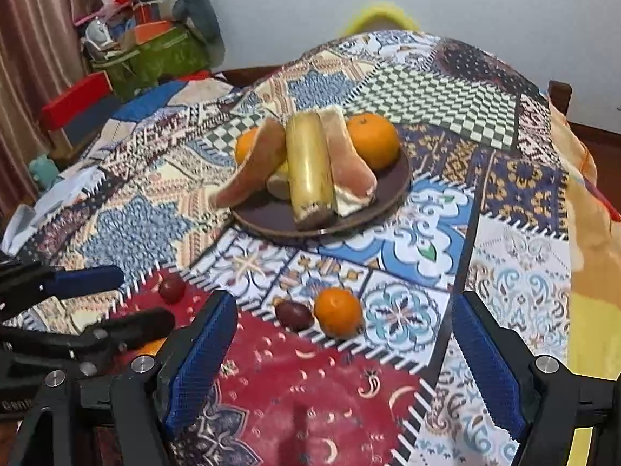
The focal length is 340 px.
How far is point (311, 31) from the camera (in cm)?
145.0
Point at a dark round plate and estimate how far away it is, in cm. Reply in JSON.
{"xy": [266, 216], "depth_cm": 31.2}
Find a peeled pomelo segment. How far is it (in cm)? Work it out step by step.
Location: (266, 155)
Edge pixels: (223, 208), (283, 128)
Size in the image = √((283 − 223)² + (208 − 128)²) = 100 px
True size ≈ 9.5 cm
Depth = focal length × true size / size in the image = 340 × 9.5 / 100 = 32.3 cm
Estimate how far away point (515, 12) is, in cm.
109.6
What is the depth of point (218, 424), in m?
0.16
